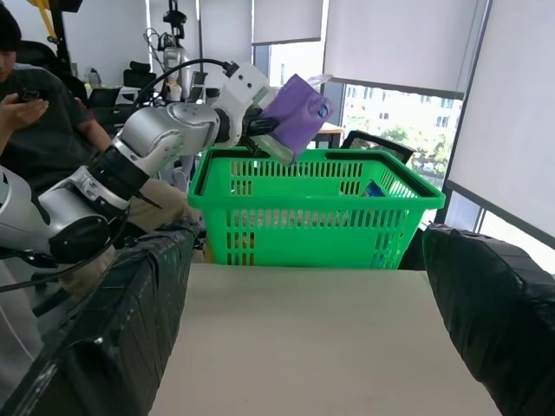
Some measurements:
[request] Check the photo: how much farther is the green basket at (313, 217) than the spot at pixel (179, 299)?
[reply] 40.5 cm
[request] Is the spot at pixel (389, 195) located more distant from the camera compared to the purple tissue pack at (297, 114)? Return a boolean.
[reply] True
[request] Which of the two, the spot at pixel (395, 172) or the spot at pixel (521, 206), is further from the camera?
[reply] The spot at pixel (521, 206)
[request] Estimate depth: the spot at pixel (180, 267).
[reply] 9.0 cm
